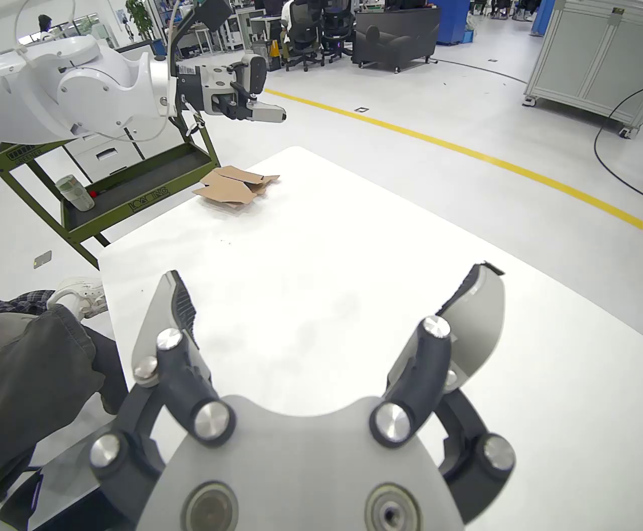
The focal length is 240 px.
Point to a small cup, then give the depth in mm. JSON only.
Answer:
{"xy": [76, 191], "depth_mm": 835}

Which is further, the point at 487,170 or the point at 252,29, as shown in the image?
the point at 252,29

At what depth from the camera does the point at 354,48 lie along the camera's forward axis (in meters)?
3.121

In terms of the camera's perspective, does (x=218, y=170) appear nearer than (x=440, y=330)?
No

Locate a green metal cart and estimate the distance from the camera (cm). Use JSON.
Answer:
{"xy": [124, 191], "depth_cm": 97.9}

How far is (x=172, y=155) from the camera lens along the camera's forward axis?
1124 mm

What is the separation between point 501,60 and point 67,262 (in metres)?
5.580

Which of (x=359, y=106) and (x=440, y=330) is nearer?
(x=440, y=330)

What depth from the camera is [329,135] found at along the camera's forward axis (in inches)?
83.80

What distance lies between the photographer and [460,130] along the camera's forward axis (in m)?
1.935

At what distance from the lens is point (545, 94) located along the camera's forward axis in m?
2.061

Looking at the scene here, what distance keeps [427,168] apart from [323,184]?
4.567ft

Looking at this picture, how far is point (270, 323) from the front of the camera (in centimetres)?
37.8

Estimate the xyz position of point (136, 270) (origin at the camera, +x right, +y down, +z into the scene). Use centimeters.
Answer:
(-34.8, 2.4, 48.6)

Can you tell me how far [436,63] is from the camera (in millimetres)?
3294

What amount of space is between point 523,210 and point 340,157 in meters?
1.246

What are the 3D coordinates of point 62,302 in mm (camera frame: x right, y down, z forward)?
(-558, 100, 525)

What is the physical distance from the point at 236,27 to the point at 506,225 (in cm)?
539.0

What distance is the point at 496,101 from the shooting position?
225.8cm

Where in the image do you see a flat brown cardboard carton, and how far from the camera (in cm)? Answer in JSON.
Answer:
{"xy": [232, 187], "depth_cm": 56.6}
